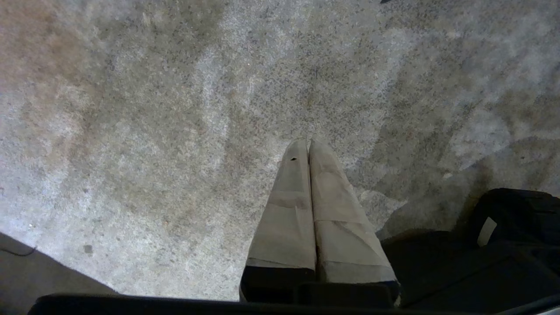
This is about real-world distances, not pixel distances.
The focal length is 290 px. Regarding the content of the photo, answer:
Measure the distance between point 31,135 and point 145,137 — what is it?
0.194m

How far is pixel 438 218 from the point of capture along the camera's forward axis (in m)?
0.478

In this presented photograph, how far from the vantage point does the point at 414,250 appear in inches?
16.89

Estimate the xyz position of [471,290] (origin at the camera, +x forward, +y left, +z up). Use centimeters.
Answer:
(27.4, -18.7, -12.6)

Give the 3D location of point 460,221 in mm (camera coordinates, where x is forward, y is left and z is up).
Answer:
(479, -306, -103)

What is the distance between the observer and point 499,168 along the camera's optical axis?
0.438m

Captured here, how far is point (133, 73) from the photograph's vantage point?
1.355ft

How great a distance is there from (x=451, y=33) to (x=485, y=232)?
11.43 inches

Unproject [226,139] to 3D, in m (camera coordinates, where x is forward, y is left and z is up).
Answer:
(0.444, 0.085, 0.034)

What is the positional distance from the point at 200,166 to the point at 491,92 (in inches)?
17.61

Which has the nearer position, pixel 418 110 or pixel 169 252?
pixel 418 110

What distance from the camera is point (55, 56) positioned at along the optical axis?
411mm

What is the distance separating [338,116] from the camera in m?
0.421

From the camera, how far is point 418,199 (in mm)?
467

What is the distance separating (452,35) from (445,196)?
24.5cm

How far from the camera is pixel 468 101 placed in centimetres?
40.2

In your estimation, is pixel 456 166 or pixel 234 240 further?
pixel 234 240

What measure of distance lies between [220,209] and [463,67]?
428 millimetres

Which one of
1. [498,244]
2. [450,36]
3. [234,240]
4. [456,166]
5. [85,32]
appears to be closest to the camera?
[498,244]

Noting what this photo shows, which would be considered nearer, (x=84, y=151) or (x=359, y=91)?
(x=359, y=91)

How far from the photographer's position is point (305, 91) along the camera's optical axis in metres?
0.409

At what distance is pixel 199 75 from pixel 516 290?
1.429ft

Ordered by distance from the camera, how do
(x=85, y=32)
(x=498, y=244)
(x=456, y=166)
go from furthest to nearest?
(x=456, y=166)
(x=85, y=32)
(x=498, y=244)
